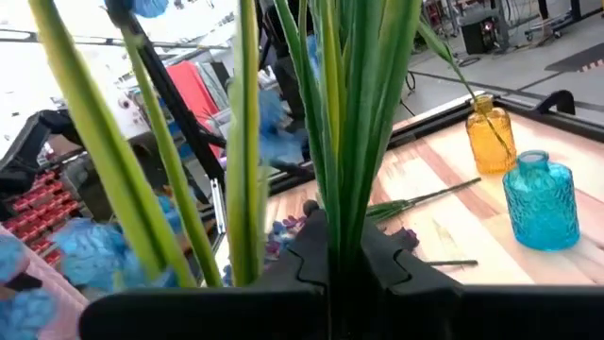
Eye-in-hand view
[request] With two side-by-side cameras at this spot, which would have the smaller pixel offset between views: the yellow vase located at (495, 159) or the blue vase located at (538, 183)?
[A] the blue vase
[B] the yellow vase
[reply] B
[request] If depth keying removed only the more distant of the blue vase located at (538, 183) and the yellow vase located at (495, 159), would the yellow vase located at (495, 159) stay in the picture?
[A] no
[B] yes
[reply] A
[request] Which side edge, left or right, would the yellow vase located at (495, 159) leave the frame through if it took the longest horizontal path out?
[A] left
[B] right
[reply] A
